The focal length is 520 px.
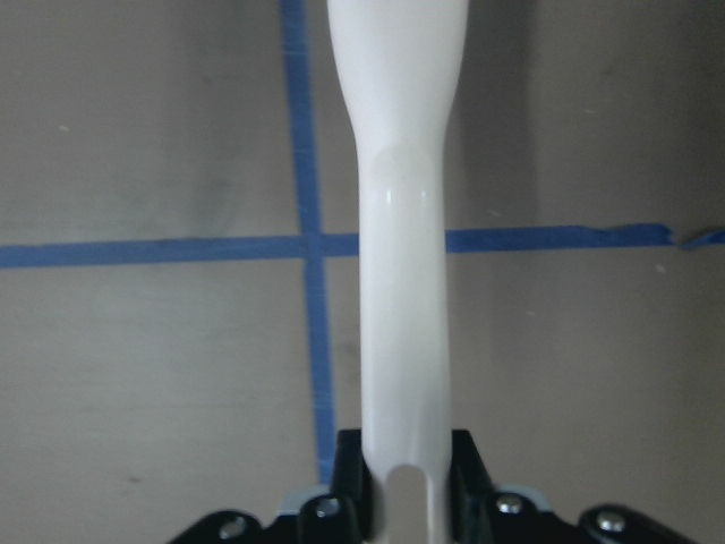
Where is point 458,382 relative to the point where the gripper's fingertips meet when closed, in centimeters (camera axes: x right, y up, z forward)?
(3.0, 0.7, 8.3)

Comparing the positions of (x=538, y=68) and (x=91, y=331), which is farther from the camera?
(x=91, y=331)

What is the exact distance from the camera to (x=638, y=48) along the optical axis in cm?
20.9

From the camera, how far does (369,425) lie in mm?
131

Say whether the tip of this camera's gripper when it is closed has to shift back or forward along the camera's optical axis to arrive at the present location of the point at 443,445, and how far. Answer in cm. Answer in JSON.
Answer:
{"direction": "back", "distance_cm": 2.9}

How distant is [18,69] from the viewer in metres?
0.21

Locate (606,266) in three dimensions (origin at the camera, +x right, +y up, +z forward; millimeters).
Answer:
(104, 1, 230)

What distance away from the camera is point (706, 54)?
0.21 meters

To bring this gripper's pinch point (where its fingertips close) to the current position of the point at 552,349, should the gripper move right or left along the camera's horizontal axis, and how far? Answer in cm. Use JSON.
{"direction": "right", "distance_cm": 7.3}

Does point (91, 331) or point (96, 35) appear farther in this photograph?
point (91, 331)

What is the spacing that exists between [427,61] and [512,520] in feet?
0.36

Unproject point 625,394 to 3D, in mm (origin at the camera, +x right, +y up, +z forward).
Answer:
(120, -59, 244)

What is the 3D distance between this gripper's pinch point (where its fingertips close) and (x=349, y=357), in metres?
0.09

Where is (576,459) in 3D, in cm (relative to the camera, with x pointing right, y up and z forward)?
(9.9, -9.2, 25.2)

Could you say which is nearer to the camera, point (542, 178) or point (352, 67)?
point (352, 67)

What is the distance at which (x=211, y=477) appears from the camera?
25.4 cm

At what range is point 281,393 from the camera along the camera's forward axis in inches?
9.59

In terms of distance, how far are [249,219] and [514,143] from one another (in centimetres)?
11.6

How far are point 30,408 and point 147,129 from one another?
14.4cm

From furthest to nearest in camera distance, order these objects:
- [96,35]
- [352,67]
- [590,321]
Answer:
[590,321], [96,35], [352,67]

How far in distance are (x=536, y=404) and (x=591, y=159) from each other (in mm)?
113

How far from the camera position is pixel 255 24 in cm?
20.7

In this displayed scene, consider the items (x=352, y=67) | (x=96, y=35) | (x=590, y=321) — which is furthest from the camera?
(x=590, y=321)

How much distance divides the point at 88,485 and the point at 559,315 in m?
0.24

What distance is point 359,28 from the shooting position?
13.5 cm

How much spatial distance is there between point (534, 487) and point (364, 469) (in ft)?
0.51

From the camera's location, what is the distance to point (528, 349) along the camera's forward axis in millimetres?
239
